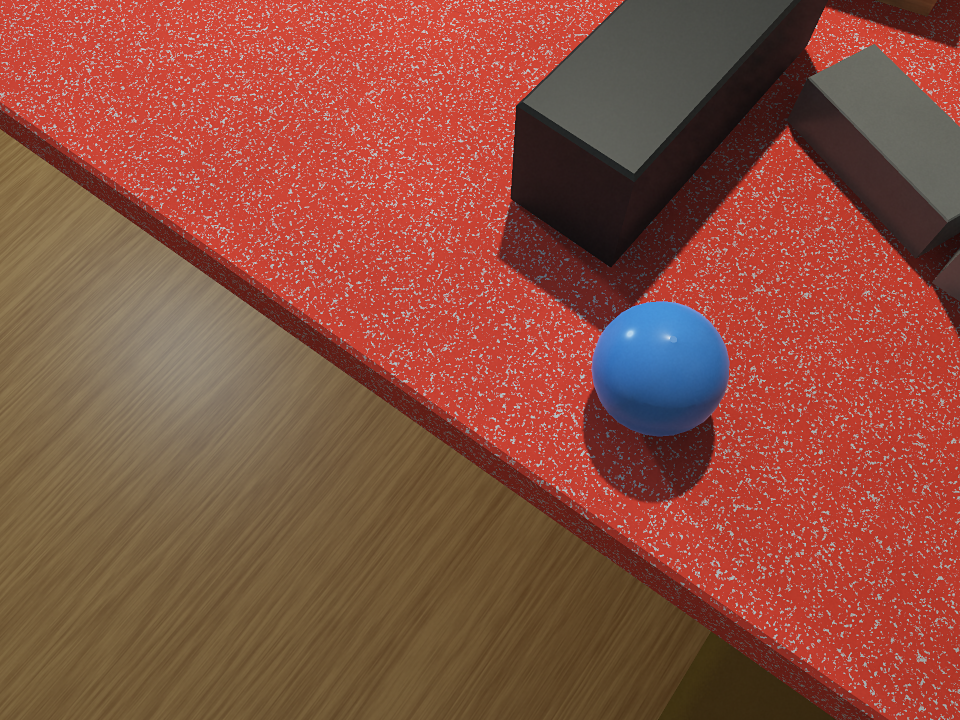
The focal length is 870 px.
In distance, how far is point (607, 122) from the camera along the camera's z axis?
0.28 meters

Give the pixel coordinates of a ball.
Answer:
(660,368)

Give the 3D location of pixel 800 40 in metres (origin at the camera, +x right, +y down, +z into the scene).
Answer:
(0.126, -0.125, 0.342)

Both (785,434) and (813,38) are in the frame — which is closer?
(785,434)

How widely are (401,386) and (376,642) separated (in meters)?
0.93

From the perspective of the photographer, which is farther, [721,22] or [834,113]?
[834,113]

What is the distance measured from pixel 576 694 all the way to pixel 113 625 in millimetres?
615

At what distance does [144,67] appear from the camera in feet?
1.17

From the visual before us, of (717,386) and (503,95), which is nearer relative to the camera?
(717,386)

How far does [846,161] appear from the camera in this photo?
1.072ft

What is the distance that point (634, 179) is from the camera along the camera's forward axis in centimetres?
26.9

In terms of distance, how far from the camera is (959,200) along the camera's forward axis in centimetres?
30.1

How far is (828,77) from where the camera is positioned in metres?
0.32

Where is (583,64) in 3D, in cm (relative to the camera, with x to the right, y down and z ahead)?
(3.4, -9.7, 28.6)

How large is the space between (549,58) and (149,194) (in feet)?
0.55

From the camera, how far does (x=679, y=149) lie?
290 mm

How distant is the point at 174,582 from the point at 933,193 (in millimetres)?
1106

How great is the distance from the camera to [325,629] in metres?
1.16
